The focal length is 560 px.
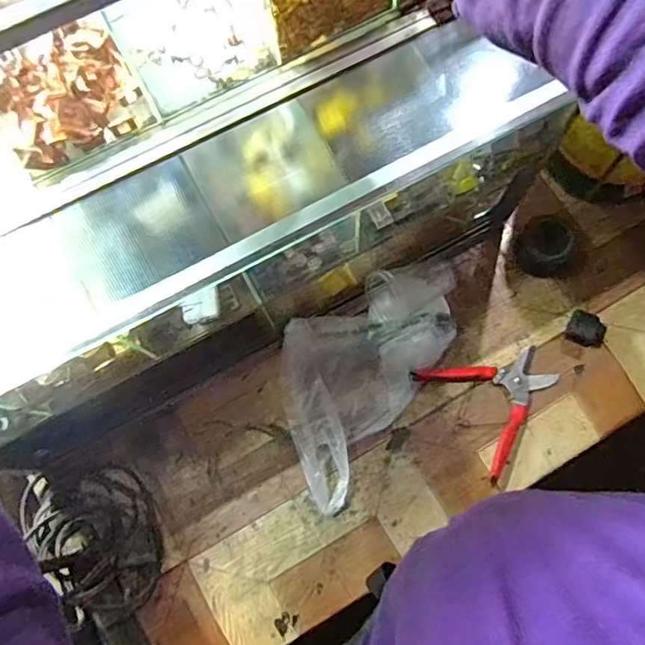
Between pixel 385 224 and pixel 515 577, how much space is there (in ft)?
1.347

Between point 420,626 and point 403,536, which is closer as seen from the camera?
point 420,626

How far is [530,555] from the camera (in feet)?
1.104

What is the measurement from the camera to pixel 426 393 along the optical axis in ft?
2.031

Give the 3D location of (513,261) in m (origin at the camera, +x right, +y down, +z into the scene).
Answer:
(0.228, -0.073, 0.656)

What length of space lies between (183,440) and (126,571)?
14.4 cm

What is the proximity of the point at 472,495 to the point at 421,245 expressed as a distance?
286mm

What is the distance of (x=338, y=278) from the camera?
628 mm

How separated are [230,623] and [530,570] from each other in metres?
0.361

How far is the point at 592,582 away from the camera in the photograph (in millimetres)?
288

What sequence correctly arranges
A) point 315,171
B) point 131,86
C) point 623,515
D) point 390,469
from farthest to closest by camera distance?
point 390,469, point 315,171, point 131,86, point 623,515

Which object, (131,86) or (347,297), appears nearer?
(131,86)

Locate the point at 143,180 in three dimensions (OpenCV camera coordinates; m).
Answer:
(-0.153, -0.122, 0.493)

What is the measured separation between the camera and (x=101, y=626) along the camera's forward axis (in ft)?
1.821

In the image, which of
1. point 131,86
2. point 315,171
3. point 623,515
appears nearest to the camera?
point 623,515

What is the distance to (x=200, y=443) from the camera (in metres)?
0.618

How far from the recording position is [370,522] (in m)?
0.585

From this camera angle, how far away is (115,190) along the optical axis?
19.00 inches

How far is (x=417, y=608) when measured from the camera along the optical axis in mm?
352

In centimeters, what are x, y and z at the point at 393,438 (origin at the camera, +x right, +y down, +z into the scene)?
(7.9, 12.9, 60.5)

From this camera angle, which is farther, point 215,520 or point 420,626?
point 215,520

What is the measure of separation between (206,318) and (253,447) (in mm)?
202

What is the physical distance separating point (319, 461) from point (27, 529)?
1.041 feet
